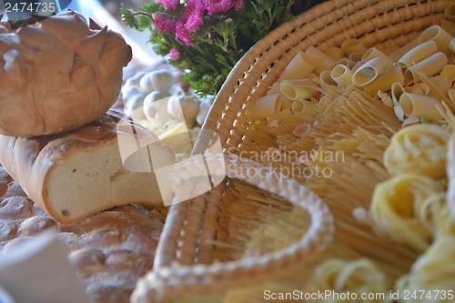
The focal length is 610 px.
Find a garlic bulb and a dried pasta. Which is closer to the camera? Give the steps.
Garlic bulb: at (184, 107), depth ≈ 85.9 cm
Dried pasta: at (405, 209), depth ≈ 47.7 cm
Comparison: 47.7 < 85.9
Answer: dried pasta
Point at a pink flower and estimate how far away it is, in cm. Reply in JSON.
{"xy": [182, 31], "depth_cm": 76.8}
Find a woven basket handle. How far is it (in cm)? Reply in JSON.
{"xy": [247, 265], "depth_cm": 45.3}
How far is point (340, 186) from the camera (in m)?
0.536
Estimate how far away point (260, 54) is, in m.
0.742
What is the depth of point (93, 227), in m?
0.636
